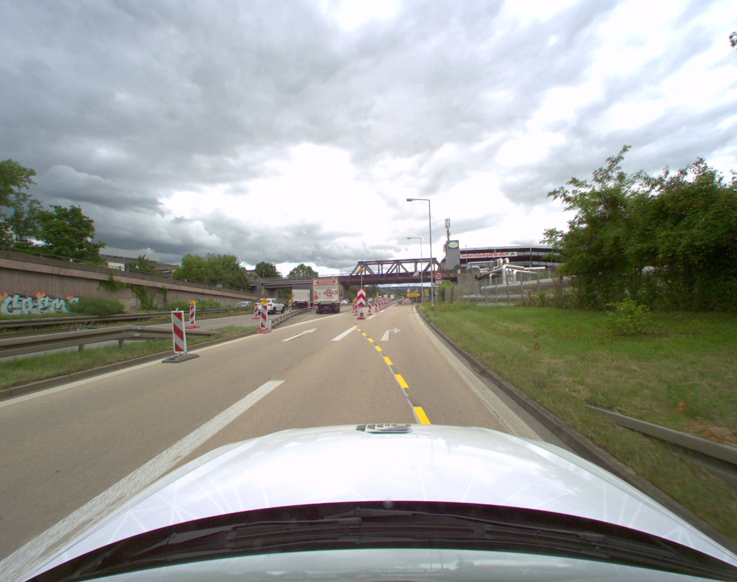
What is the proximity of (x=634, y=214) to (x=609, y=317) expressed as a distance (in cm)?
410

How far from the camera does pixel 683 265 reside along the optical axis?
10821 millimetres

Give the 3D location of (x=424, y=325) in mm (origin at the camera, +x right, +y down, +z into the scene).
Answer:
(3042, 1828, 18058)

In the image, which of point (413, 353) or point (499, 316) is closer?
point (413, 353)

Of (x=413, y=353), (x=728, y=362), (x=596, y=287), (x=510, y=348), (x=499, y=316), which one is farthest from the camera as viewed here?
(x=499, y=316)

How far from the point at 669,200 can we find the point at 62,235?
5322cm

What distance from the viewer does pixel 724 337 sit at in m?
7.16

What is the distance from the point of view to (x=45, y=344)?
269 inches

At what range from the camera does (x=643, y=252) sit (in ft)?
36.9

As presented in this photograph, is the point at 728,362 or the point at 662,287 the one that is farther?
the point at 662,287

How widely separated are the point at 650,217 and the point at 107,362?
16022mm

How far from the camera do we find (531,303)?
2207 cm

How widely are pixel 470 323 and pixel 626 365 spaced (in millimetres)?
9421

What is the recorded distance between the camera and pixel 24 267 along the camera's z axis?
2689 cm

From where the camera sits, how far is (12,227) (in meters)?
41.1

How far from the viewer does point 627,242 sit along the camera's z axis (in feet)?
39.9

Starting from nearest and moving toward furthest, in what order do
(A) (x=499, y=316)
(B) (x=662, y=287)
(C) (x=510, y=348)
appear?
(C) (x=510, y=348) < (B) (x=662, y=287) < (A) (x=499, y=316)

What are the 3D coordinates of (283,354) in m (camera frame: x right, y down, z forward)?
(-2.36, 1.73, 9.43)

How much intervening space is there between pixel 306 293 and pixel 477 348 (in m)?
39.9

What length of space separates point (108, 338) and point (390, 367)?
680cm

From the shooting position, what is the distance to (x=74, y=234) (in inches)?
1642

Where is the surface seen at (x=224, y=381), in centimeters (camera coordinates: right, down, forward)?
(-268, 167, 636)
